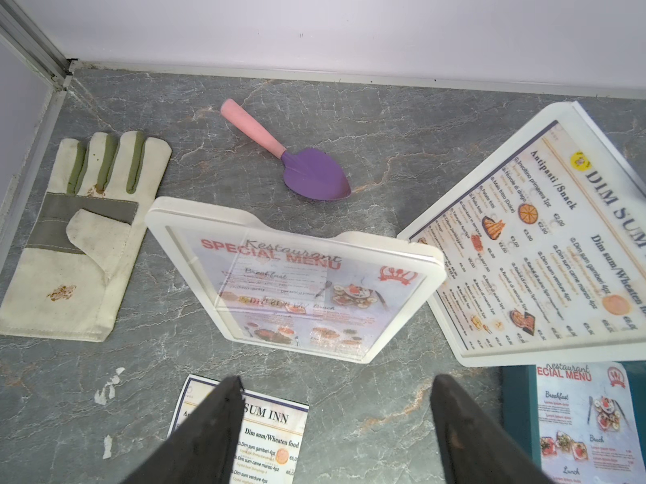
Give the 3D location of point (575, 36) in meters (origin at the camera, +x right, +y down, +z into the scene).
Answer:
(0.395, -0.302, 0.408)

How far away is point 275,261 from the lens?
0.167 m

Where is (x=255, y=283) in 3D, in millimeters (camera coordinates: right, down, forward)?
(-47, 27, 193)

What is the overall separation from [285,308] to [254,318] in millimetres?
47

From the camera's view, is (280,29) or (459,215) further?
(280,29)

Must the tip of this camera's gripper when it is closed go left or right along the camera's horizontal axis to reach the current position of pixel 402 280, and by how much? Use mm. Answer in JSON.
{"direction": "right", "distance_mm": 44}

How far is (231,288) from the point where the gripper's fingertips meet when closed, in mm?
131

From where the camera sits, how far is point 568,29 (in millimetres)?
399

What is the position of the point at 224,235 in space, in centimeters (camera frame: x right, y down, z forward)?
(-5.4, -0.4, 15.2)

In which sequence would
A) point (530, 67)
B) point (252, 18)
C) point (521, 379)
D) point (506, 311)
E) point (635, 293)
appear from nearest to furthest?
point (635, 293) < point (506, 311) < point (521, 379) < point (252, 18) < point (530, 67)

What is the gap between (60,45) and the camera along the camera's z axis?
0.443 metres

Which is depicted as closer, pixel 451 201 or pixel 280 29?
pixel 451 201

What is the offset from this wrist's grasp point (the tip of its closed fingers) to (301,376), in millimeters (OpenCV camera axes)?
(-28, 97, 223)

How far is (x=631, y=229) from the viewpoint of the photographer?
0.160 m

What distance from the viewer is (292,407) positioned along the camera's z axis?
1.012ft

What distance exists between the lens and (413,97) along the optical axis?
446mm

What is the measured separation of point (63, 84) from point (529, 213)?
63.8 centimetres

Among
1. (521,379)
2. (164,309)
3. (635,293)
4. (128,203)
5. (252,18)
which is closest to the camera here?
(635,293)

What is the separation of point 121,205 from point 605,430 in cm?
64.6

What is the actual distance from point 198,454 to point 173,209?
113 millimetres

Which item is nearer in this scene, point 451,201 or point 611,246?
point 611,246

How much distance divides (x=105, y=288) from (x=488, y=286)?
1.410 feet

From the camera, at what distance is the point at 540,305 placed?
0.225 m

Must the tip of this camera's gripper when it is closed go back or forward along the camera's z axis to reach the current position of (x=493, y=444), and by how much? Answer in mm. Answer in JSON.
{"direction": "back", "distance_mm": 32}

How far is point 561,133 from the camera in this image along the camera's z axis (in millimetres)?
174

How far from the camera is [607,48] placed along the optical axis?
1.380 feet

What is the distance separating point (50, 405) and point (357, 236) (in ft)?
1.266
